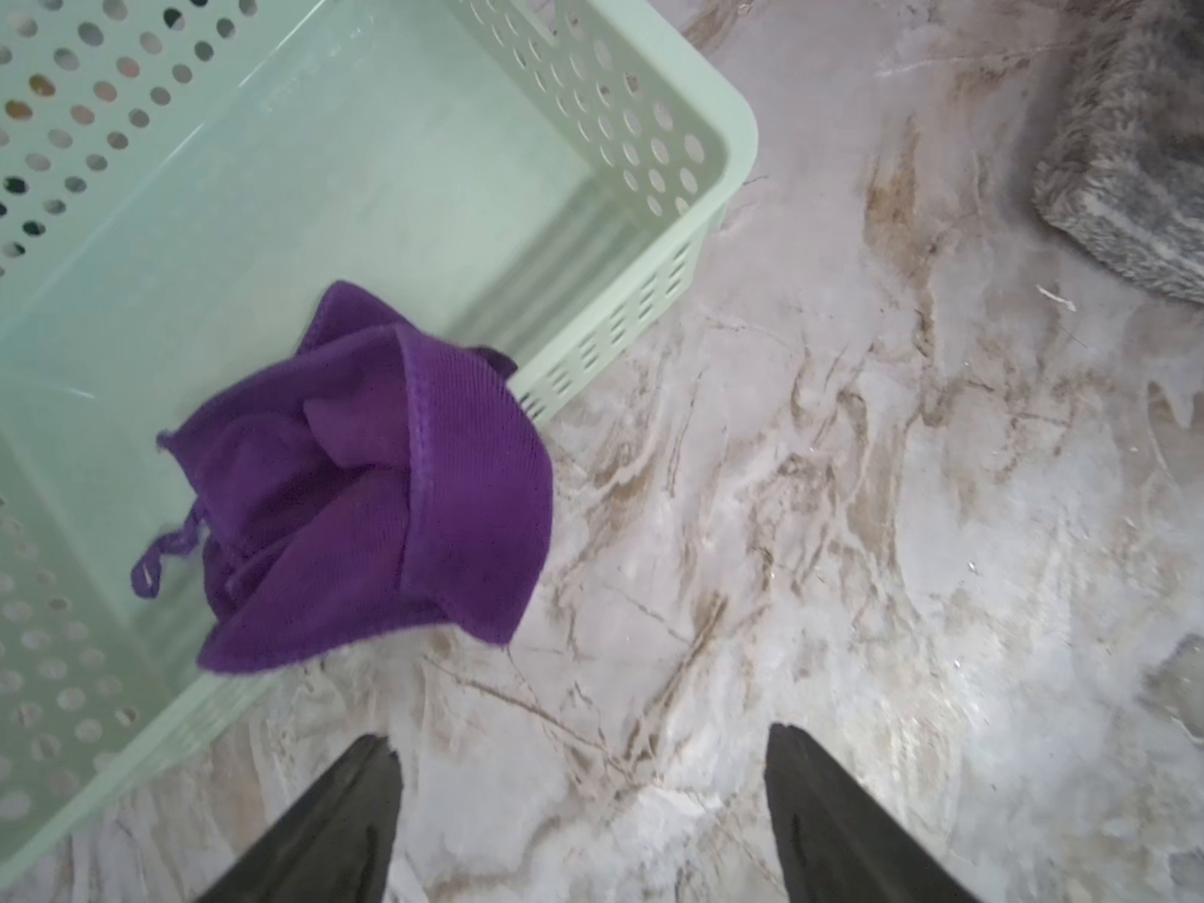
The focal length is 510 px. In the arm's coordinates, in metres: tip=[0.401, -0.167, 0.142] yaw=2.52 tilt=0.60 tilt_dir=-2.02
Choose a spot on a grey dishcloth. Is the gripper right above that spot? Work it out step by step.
Grey dishcloth: at (1186, 70)
Going straight down, the gripper lands at: (619, 625)
Error right in the picture: about 0.216 m
Error up in the picture: about 0.197 m
Picture right, in the arm's axes = (cos(yaw), sin(yaw)) = (cos(2.52), sin(2.52)) = (-0.813, 0.582)
Picture up, in the arm's axes = (-sin(yaw), cos(yaw)) = (-0.582, -0.813)
Move = error right * picture right + error up * picture up = 0.216 * (-0.813, 0.582) + 0.197 * (-0.582, -0.813) = (-0.290, -0.034) m
Goal = tip + move = (0.401, -0.167) + (-0.290, -0.034) = (0.111, -0.201) m
Distance to move = sqrt((-0.290)^2 + (-0.034)^2) = 0.292 m
Lined up (within 0.02 m)? 0.292 >= 0.02, so no
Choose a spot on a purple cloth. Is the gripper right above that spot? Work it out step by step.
Purple cloth: at (368, 465)
Going straight down, the gripper lands at: (619, 625)
Error right in the picture: about -0.080 m
Error up in the picture: about 0.058 m
Picture right, in the arm's axes = (cos(yaw), sin(yaw)) = (cos(2.52), sin(2.52)) = (-0.813, 0.582)
Picture up, in the arm's axes = (-sin(yaw), cos(yaw)) = (-0.582, -0.813)
Move = error right * picture right + error up * picture up = -0.080 * (-0.813, 0.582) + 0.058 * (-0.582, -0.813) = (0.031, -0.094) m
Goal = tip + move = (0.401, -0.167) + (0.031, -0.094) = (0.432, -0.261) m
Distance to move = sqrt(0.031^2 + (-0.094)^2) = 0.099 m
Lined up (within 0.02 m)? 0.099 >= 0.02, so no
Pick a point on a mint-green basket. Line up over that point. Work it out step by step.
Mint-green basket: at (137, 171)
Going straight down, the gripper lands at: (619, 625)
Error right in the picture: about -0.240 m
Error up in the picture: about 0.210 m
Picture right, in the arm's axes = (cos(yaw), sin(yaw)) = (cos(2.52), sin(2.52)) = (-0.813, 0.582)
Picture up, in the arm's axes = (-sin(yaw), cos(yaw)) = (-0.582, -0.813)
Move = error right * picture right + error up * picture up = -0.240 * (-0.813, 0.582) + 0.210 * (-0.582, -0.813) = (0.073, -0.310) m
Goal = tip + move = (0.401, -0.167) + (0.073, -0.310) = (0.474, -0.477) m
Distance to move = sqrt(0.073^2 + (-0.310)^2) = 0.318 m
Already lined up (within 0.02 m)? 0.318 >= 0.02, so no
